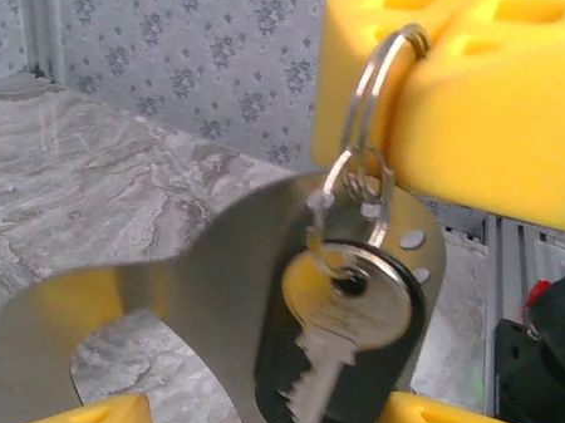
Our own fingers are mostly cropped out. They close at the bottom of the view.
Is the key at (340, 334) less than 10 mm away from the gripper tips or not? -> No.
